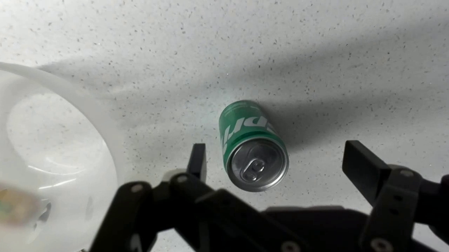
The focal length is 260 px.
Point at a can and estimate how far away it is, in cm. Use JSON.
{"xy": [253, 146], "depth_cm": 21.3}
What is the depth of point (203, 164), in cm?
13.9
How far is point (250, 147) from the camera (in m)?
0.213
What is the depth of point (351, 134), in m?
0.333
